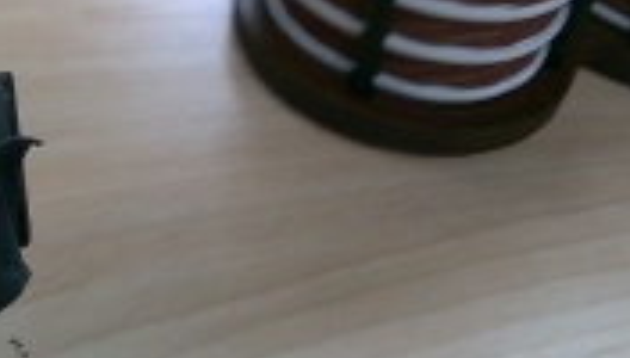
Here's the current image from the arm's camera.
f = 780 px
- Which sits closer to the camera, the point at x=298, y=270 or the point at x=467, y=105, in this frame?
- The point at x=298, y=270
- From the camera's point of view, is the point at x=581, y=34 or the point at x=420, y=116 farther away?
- The point at x=581, y=34
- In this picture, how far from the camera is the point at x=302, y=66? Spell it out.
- Eight inches
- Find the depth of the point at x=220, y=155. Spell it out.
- Eight inches
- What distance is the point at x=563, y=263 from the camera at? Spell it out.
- Eight inches
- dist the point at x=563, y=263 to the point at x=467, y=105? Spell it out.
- Two inches
